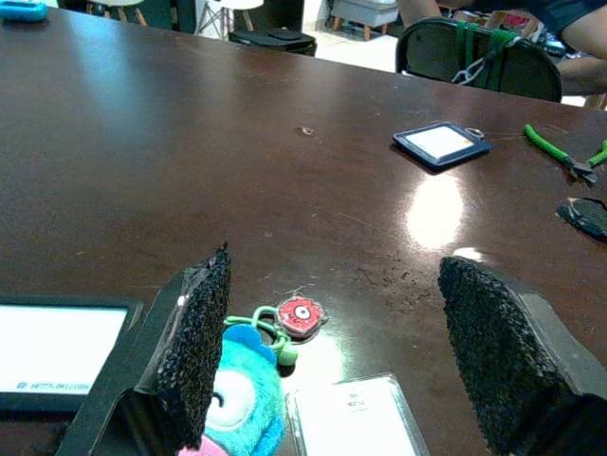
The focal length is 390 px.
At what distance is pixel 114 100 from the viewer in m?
0.44

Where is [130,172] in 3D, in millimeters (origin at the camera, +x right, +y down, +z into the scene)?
(-147, -43, 325)

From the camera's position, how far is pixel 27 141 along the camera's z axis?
348 mm

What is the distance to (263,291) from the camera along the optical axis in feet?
0.76

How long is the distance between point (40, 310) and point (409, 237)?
24.0cm

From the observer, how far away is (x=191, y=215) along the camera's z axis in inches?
11.28

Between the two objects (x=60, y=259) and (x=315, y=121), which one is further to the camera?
(x=315, y=121)

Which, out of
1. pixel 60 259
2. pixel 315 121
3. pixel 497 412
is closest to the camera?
pixel 497 412

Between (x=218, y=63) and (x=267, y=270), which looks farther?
(x=218, y=63)

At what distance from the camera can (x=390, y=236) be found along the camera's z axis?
0.956 feet

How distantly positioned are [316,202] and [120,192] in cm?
15.5

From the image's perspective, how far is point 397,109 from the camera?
510 mm

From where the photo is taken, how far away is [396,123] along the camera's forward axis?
0.47 m

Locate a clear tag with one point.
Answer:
(356, 416)

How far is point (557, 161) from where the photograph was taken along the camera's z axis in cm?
42.5

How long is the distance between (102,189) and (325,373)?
0.23 meters

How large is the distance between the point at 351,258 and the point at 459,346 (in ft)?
0.55

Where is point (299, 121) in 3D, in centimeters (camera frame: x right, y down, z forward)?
(-0.6, -12.1, 45.4)
